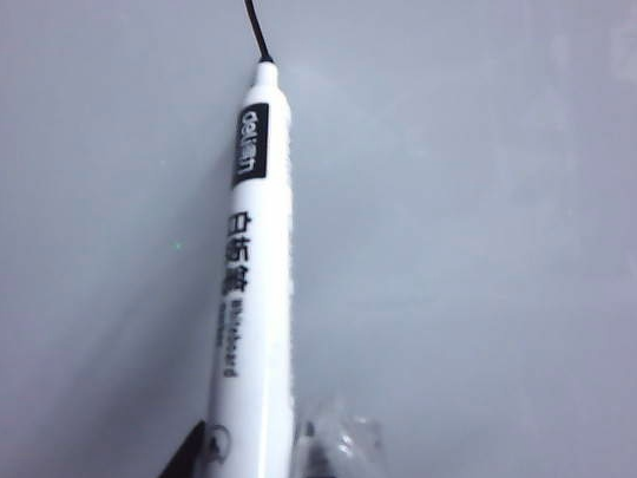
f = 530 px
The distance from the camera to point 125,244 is 6.3 in.
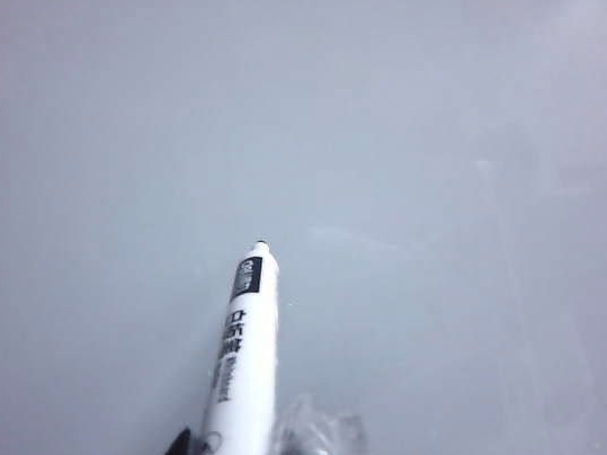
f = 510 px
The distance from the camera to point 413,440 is 8.3 in.
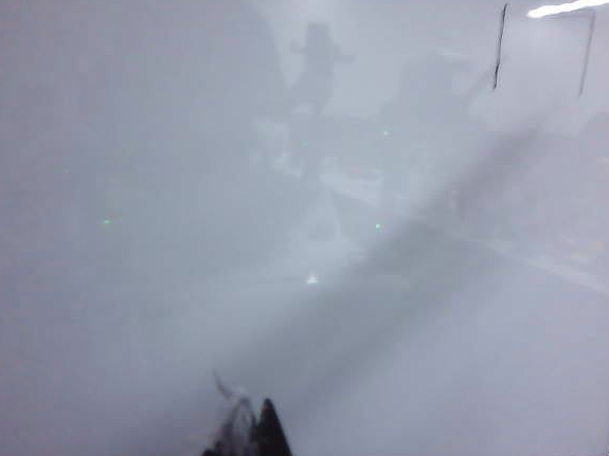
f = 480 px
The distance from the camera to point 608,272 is 23.2 in.
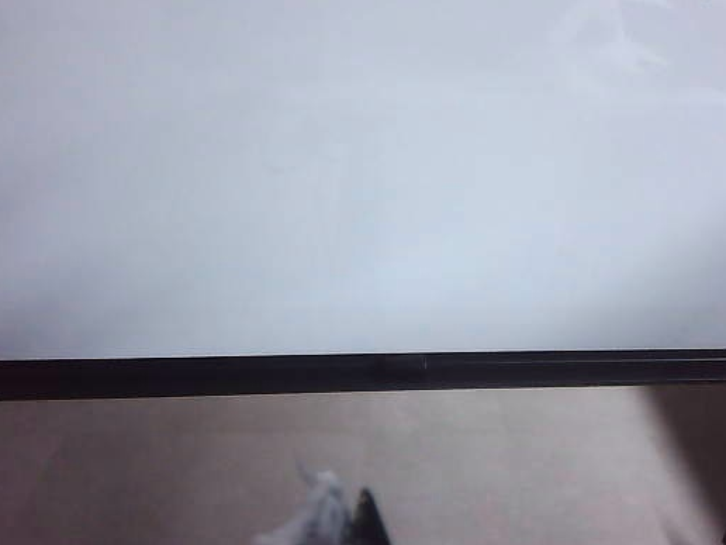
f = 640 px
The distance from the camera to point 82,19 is 14.3 in.
